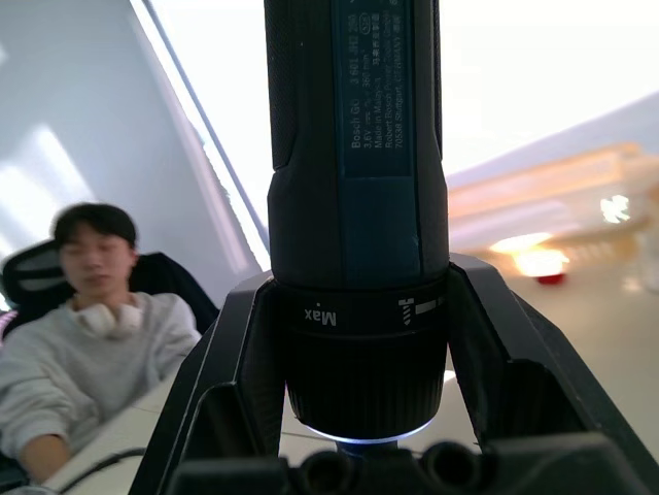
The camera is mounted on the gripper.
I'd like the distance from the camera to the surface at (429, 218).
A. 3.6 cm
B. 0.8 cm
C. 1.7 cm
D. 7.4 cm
D
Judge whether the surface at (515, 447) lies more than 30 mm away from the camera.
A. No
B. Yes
B
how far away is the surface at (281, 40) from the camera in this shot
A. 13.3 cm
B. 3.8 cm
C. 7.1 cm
C
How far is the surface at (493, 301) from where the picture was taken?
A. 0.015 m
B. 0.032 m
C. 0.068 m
C
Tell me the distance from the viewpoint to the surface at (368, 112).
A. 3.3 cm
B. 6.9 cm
B
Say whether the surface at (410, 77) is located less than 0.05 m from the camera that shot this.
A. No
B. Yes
A
